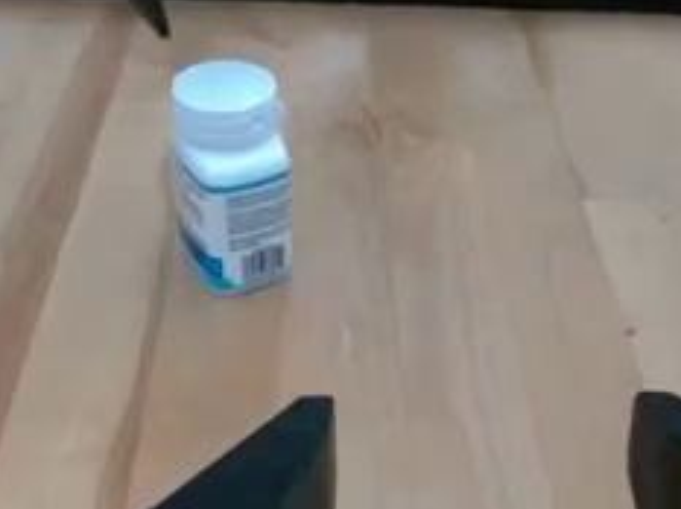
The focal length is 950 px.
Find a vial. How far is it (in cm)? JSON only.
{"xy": [232, 174], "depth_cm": 36.1}
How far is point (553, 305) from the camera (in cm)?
39.6
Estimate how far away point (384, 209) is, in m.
0.44
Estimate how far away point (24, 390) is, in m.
0.34
